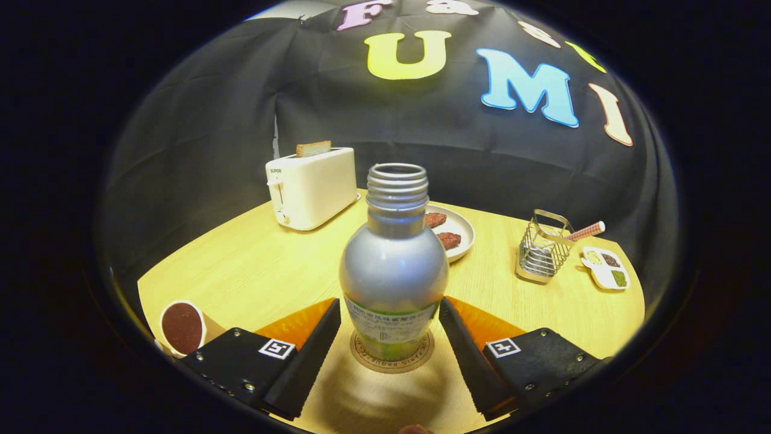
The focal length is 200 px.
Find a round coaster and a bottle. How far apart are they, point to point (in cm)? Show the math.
Round coaster: at (393, 366), depth ≈ 14.2 cm
Bottle: at (393, 264), depth ≈ 9.0 cm
Difference across the image ≈ 13.4 cm
Depth difference = 14.2 − 9.0 = 5.2 cm
Distance = √(difference across the image² + depth difference²) = √(13.4² + 5.2²) = 14.4 cm
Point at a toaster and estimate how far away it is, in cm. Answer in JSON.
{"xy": [313, 187], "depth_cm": 39.4}
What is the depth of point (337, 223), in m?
0.42
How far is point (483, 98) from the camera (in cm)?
39.7
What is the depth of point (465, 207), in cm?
58.4
